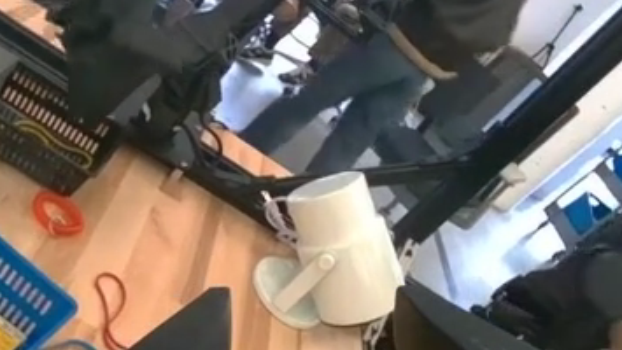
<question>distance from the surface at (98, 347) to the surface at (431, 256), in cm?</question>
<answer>Looks like 288.8 centimeters.</answer>
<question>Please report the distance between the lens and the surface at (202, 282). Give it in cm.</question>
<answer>Its depth is about 61.4 centimeters.</answer>
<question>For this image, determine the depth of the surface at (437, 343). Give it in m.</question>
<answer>The surface at (437, 343) sits about 0.086 meters away.</answer>
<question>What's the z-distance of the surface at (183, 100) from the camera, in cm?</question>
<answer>It's roughly 70.0 centimeters from the lens.</answer>
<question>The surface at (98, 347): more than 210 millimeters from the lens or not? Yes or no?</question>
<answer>yes</answer>
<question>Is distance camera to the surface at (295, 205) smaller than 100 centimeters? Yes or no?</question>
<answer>yes</answer>
